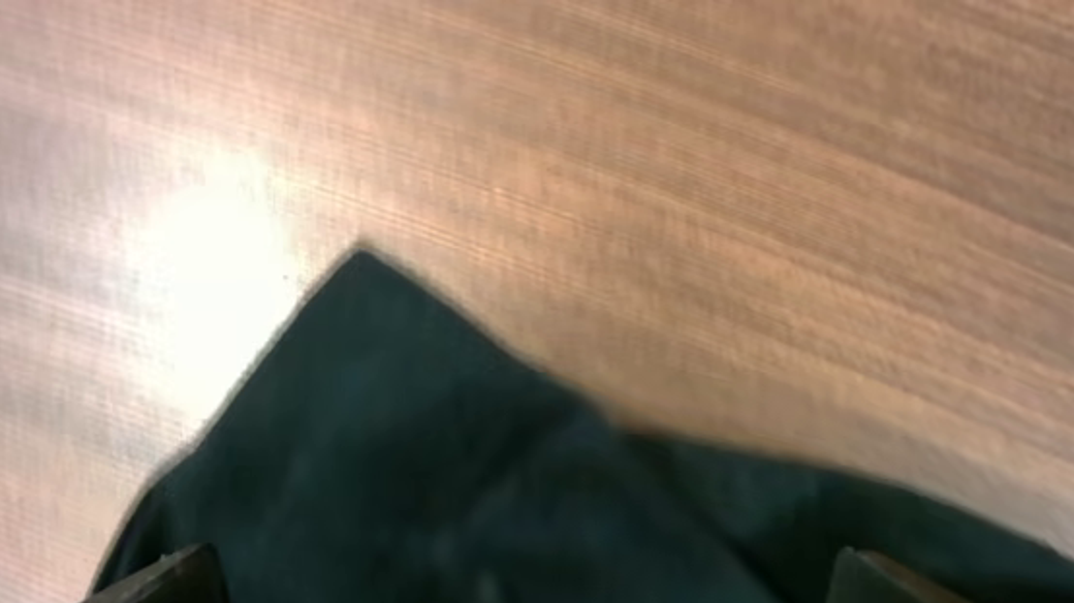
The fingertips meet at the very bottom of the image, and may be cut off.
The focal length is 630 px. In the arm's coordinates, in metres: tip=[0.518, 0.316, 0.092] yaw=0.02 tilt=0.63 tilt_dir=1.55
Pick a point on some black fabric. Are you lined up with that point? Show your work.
Black fabric: at (479, 545)
Where the gripper would land, going straight down: (531, 529)
Gap right in the image ~ -0.015 m
Gap up in the image ~ -0.005 m
Image right, in the arm's axes = (cos(yaw), sin(yaw)) = (cos(0.02), sin(0.02)) = (1.000, 0.020)
Image up, in the arm's axes = (-sin(yaw), cos(yaw)) = (-0.020, 1.000)
Move = gap right * image right + gap up * image up = -0.015 * (1.000, 0.020) + (-0.005) * (-0.020, 1.000) = (-0.015, -0.005) m
Target = tip + move = (0.518, 0.316) + (-0.015, -0.005) = (0.503, 0.311) m
Distance to move = sqrt((-0.015)**2 + (-0.005)**2) = 0.016 m
Lined up (within 0.02 m)? 0.016 < 0.02, so yes
